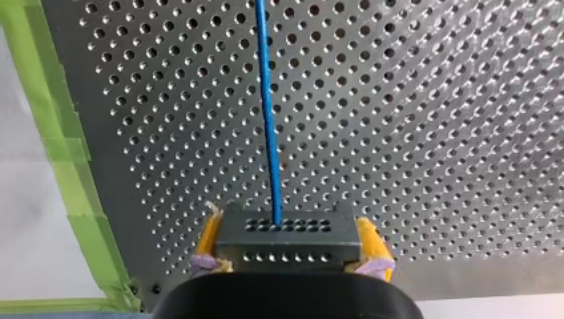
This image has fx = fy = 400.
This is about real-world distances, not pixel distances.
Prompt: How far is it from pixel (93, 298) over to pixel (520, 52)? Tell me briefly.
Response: approx 535 millimetres

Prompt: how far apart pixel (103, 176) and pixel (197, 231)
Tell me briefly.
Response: Roughly 112 millimetres.

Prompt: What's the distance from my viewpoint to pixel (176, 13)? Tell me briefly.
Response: Somewhere near 328 millimetres.

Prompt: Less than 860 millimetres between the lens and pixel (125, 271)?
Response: Yes.

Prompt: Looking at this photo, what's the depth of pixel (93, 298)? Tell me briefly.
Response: About 506 millimetres from the camera.

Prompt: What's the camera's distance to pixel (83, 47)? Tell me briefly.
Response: About 344 millimetres.

